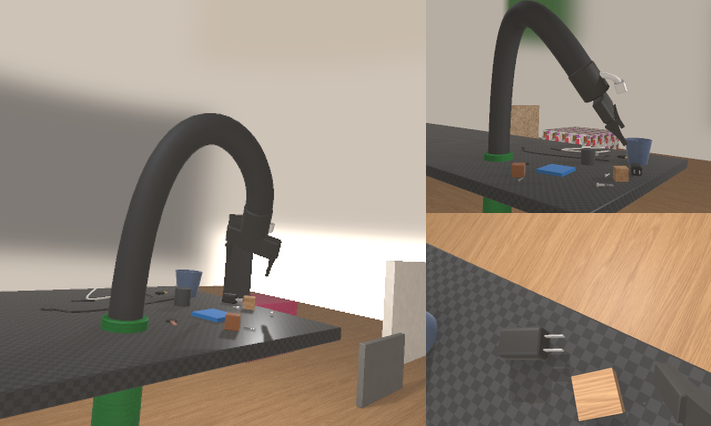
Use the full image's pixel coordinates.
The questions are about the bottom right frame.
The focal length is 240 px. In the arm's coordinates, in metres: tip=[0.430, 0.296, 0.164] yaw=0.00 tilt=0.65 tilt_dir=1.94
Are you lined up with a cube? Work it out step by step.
Cube: at (597, 394)
Going straight down, the gripper lands at: (577, 384)
Gap right in the image: about 0.015 m
Gap up in the image: about -0.007 m
Image right, in the arm's axes = (cos(yaw), sin(yaw)) = (cos(0.00), sin(0.00)) = (1.000, 0.000)
Image up, in the arm's axes = (-sin(yaw), cos(yaw)) = (0.000, 1.000)
Move = gap right * image right + gap up * image up = 0.015 * (1.000, 0.000) + (-0.007) * (0.000, 1.000) = (0.015, -0.007) m
Target = tip + move = (0.430, 0.296) + (0.015, -0.007) = (0.445, 0.289) m
Length of the move = sqrt(0.015^2 + (-0.007)^2) = 0.017 m
Lined up (within 0.02 m)? 0.017 < 0.02, so yes
